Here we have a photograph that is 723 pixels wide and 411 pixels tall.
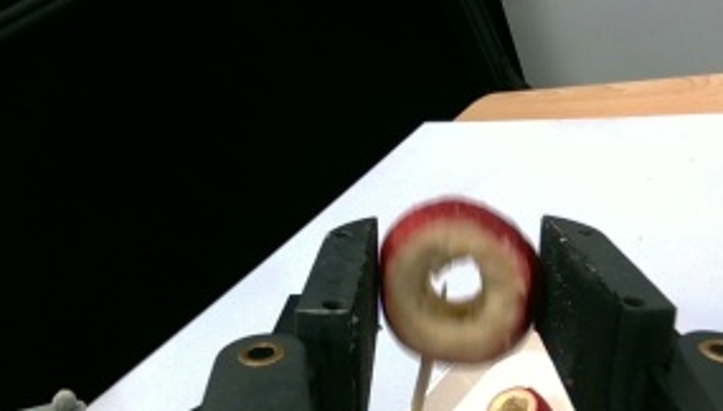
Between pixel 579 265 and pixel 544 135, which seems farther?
pixel 544 135

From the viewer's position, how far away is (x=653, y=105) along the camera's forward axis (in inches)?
18.20

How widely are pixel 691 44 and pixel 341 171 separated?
1.006m

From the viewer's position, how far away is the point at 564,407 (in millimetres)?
249

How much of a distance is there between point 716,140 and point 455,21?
4.136ft

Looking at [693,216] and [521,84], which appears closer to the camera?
[693,216]

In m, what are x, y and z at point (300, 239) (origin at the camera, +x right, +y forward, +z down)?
(-0.063, 0.592, 0.037)

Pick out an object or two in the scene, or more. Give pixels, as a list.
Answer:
- cored red fruit slice [457, 280]

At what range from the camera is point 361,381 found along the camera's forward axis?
2.87 inches

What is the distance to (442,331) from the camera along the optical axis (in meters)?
0.084

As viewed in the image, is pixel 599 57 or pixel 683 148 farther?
pixel 599 57

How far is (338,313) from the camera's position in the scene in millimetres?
69

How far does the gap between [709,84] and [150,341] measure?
3.916 feet

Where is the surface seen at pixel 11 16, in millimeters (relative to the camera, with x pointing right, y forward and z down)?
(-640, 1086, -347)

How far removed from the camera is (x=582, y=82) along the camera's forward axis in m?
1.715

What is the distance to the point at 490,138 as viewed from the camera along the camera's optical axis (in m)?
0.543

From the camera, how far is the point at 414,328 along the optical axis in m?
0.086

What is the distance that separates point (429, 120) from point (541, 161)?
113.3 cm
